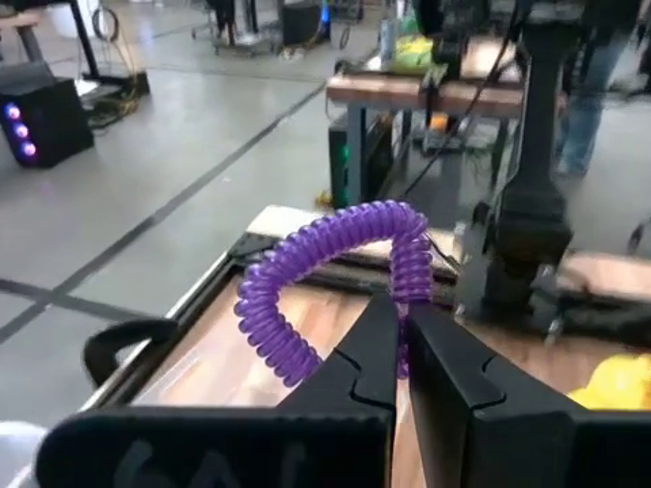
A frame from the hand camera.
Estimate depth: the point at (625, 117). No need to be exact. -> Somewhere near 11 feet.
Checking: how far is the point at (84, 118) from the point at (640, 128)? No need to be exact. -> They're about 14 feet apart.
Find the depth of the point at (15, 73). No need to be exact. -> Roughly 10 feet.
